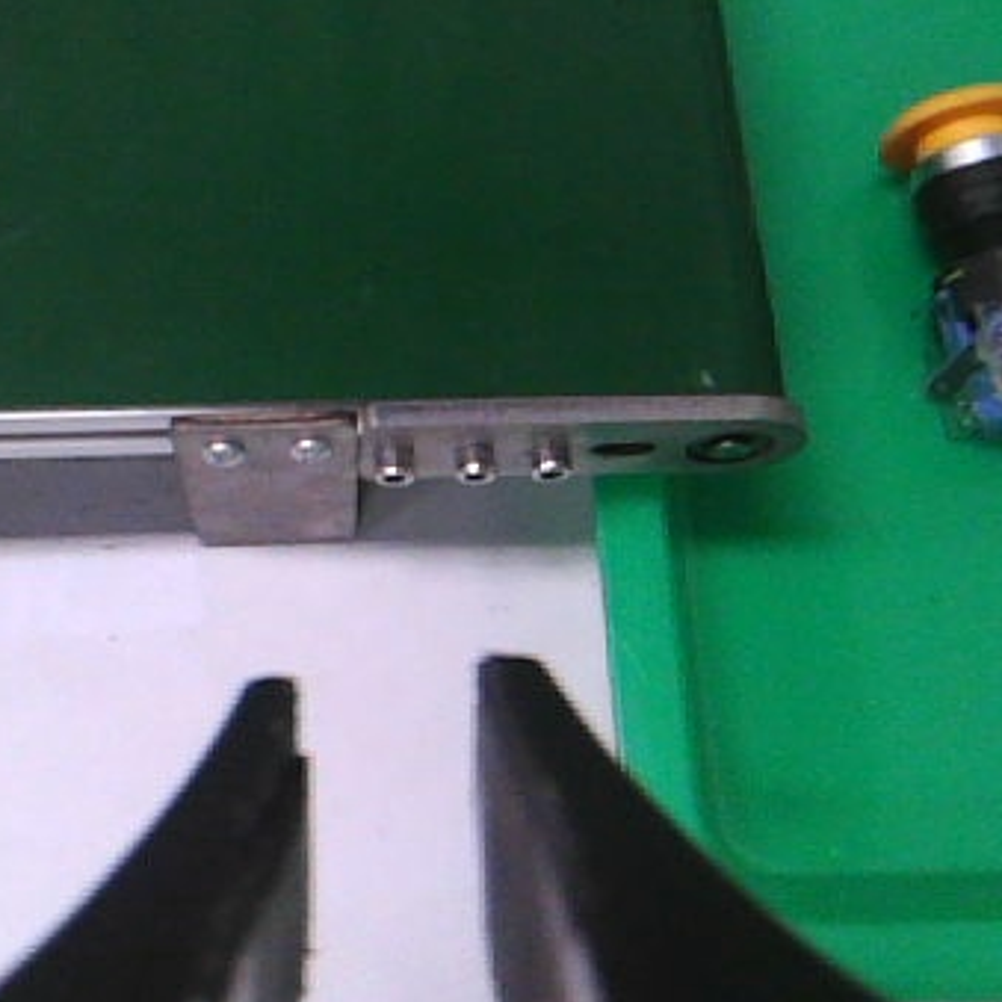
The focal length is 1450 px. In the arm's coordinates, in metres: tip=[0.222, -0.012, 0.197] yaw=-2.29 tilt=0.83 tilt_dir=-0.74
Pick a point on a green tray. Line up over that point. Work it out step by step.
Green tray: at (991, 704)
Where the gripper would land: (401, 985)
Offset right in the picture ≈ 0.124 m
Offset up in the picture ≈ 0.053 m
Picture right, in the arm's axes = (cos(yaw), sin(yaw)) = (cos(-2.29), sin(-2.29)) = (-0.659, -0.752)
Picture up, in the arm's axes = (-sin(yaw), cos(yaw)) = (0.752, -0.659)
Move = offset right * picture right + offset up * picture up = 0.124 * (-0.659, -0.752) + 0.053 * (0.752, -0.659) = (-0.042, -0.128) m
New position = tip + move = (0.222, -0.012) + (-0.042, -0.128) = (0.180, -0.140) m
Distance to move = sqrt((-0.042)^2 + (-0.128)^2) = 0.135 m
Lined up before moving (within 0.02 m)? 0.135 >= 0.02, so no
